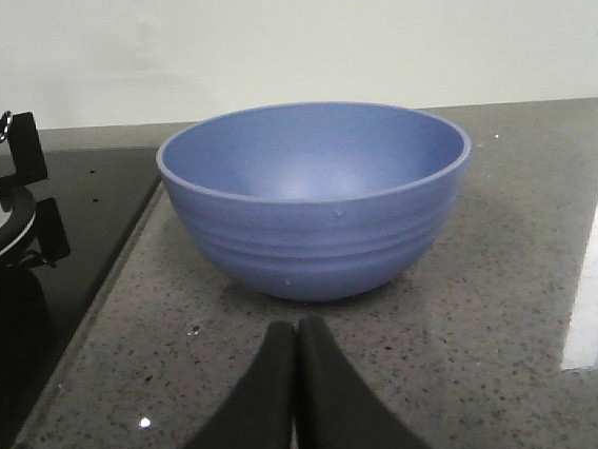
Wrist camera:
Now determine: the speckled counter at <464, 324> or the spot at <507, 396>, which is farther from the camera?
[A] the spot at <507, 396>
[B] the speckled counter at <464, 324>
B
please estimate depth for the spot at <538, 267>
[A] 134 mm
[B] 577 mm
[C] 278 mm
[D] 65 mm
C
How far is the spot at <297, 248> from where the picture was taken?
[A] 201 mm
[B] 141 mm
A
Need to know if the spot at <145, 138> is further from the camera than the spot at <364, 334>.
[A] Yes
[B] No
A
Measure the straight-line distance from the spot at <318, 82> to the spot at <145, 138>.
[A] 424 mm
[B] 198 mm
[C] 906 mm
B
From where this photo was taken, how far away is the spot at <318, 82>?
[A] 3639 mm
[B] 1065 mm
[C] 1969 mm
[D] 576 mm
D
